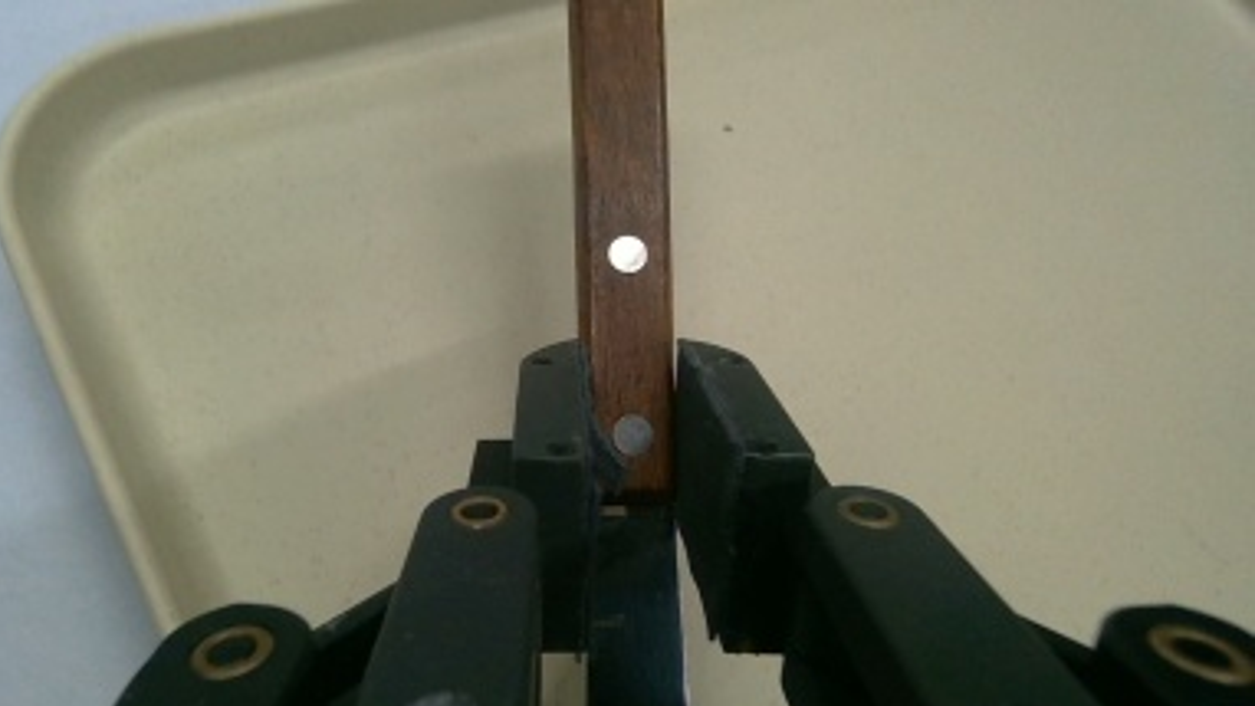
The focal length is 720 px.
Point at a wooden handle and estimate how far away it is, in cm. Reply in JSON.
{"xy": [609, 297], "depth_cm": 9.9}
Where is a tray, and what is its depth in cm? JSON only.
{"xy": [967, 165], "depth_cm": 18.5}
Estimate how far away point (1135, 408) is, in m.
0.165
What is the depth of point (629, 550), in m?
0.098
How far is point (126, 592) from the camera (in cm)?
10.7
